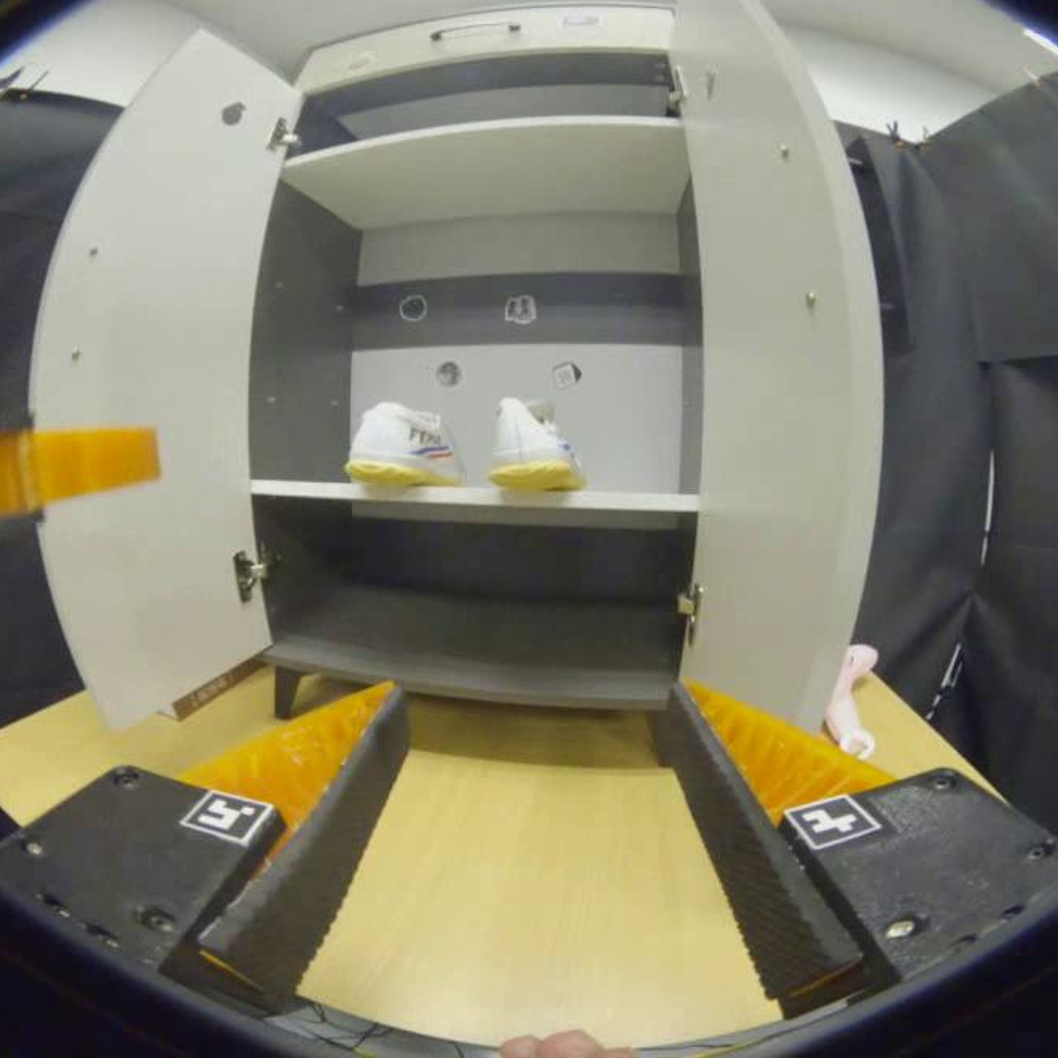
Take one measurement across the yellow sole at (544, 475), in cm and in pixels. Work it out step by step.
Physical span ≈ 7.2 cm
Edges: (489, 475), (579, 475)
Apparent span = 579 - 489 = 90 px
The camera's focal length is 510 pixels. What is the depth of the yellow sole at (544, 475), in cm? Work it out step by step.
Depth = focal length × physical span / apparent span = 510 × 7.2 / 90 = 40.8 cm
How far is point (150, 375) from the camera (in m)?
0.342
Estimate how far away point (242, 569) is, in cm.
47.8
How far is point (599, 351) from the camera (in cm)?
68.5
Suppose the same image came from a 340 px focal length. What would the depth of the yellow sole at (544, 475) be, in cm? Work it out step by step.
Depth = focal length × physical span / apparent span = 340 × 7.2 / 90 = 27.2 cm
